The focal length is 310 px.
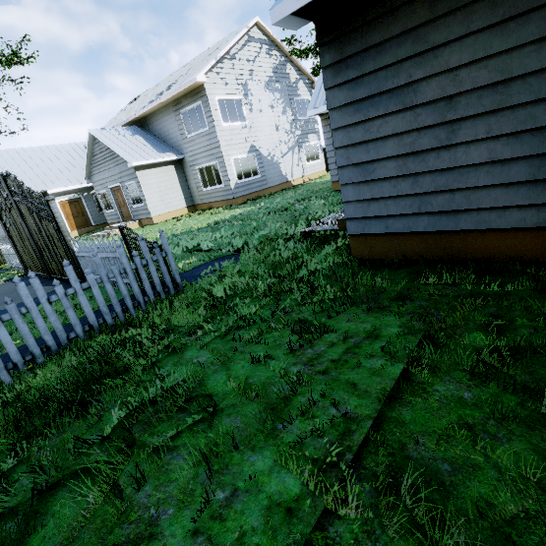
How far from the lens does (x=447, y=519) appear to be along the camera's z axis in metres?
1.38

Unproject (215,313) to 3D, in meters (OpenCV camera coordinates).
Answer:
(-0.78, 0.55, 4.33)

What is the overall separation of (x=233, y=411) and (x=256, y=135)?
730 inches

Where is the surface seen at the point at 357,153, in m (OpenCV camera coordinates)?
(1.14, -1.60, 4.20)

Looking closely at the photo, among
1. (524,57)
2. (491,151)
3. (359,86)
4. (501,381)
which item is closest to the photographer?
(501,381)

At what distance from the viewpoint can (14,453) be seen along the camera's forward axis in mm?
2562

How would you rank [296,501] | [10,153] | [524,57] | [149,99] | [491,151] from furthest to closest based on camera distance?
1. [10,153]
2. [149,99]
3. [491,151]
4. [524,57]
5. [296,501]

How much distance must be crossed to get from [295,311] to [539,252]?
2.76 m

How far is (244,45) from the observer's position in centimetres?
1753

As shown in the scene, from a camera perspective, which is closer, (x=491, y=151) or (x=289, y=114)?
(x=491, y=151)

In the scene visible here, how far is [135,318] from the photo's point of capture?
188 inches

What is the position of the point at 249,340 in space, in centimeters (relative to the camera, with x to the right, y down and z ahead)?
(-25, 72, 337)

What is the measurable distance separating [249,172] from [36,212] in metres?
11.5

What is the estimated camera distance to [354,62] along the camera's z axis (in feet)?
12.4

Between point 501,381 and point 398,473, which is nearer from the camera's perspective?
point 398,473

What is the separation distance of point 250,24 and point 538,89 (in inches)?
759

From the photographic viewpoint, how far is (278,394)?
2.50 metres

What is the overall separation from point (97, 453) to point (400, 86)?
463cm

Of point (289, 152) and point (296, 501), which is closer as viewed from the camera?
point (296, 501)

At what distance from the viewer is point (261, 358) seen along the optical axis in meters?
2.96

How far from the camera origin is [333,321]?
133 inches

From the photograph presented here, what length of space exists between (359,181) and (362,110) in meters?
0.88

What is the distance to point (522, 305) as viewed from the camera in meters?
2.72
